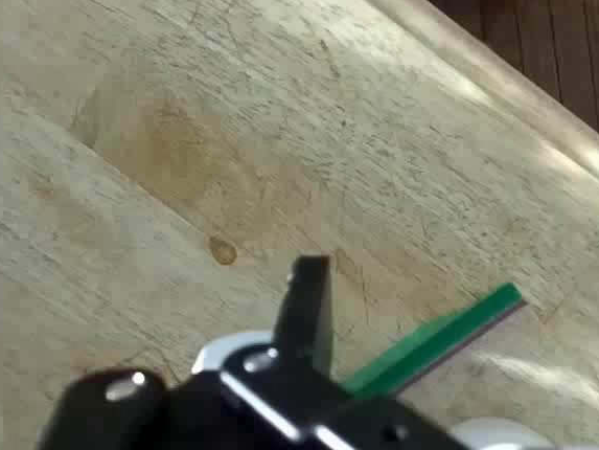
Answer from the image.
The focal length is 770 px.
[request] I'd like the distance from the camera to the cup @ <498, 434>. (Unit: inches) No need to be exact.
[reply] 16 in
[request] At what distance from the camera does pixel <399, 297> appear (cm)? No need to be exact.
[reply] 42 cm
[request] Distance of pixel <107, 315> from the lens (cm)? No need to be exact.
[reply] 44 cm
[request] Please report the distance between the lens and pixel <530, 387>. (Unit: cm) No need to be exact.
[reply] 41 cm
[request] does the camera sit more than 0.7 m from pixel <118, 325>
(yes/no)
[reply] no
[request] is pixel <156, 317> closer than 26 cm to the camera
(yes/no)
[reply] no
